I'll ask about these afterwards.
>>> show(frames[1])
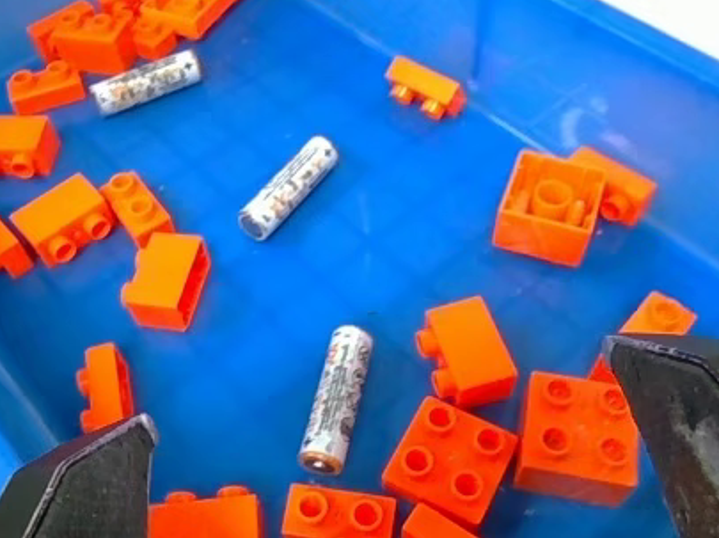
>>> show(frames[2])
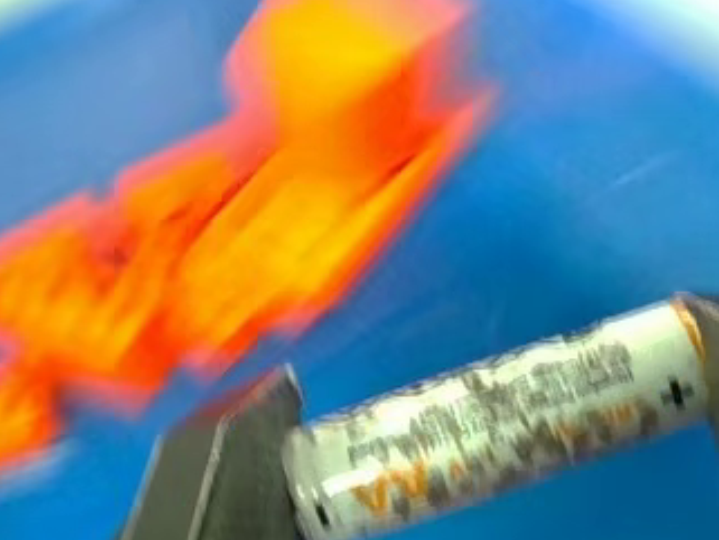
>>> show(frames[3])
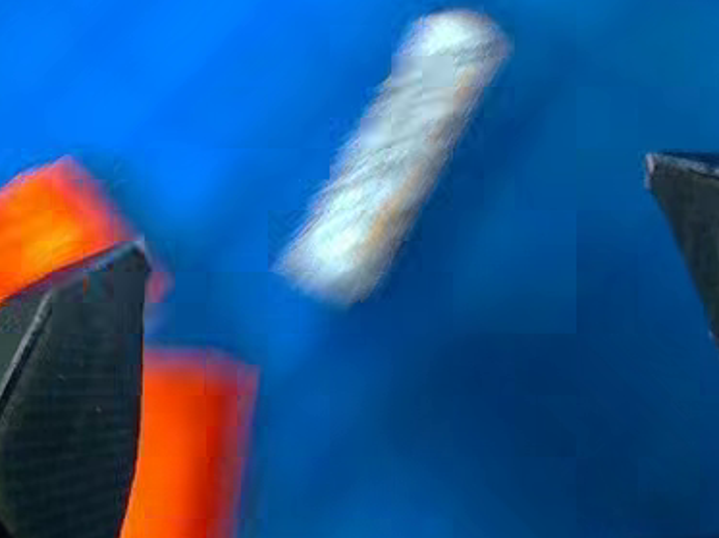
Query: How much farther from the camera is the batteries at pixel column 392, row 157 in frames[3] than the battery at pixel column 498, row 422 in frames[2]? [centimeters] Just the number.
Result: 5.5
